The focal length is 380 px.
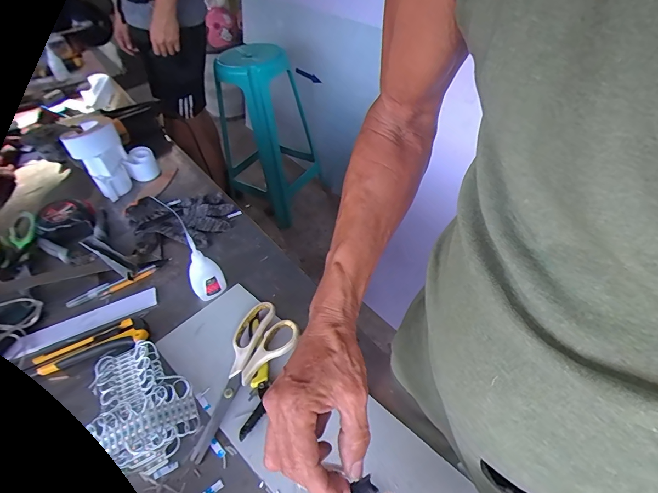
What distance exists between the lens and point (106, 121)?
2.300 ft

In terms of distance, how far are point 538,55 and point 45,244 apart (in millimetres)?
742

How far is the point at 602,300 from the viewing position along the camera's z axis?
198mm

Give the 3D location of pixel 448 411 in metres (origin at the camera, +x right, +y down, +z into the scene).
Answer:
(0.086, 0.119, 0.272)

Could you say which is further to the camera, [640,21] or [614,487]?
[614,487]

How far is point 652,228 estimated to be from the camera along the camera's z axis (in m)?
0.169

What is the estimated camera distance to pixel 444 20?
25.5 cm

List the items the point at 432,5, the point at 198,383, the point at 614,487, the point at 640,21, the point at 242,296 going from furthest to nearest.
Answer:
the point at 242,296 > the point at 198,383 > the point at 432,5 > the point at 614,487 > the point at 640,21

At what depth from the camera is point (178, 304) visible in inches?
21.52

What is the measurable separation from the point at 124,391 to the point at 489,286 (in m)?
0.417

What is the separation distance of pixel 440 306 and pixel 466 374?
2.15 inches

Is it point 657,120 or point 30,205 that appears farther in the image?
point 30,205

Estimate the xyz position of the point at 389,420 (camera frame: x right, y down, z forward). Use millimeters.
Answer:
(65, 189, 409)

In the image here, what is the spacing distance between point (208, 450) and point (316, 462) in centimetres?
18.5

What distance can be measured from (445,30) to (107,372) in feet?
1.644

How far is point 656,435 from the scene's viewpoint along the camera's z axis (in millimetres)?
172

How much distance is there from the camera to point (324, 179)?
1899 mm

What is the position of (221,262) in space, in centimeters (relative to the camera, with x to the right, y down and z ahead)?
(-16.8, 2.5, 58.9)

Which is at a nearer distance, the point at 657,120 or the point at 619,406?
the point at 657,120

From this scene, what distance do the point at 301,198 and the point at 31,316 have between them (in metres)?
1.395

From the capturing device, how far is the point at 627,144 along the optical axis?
15.5cm

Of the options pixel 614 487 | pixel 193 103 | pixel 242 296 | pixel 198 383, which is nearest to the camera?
pixel 614 487

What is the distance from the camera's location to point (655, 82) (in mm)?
137
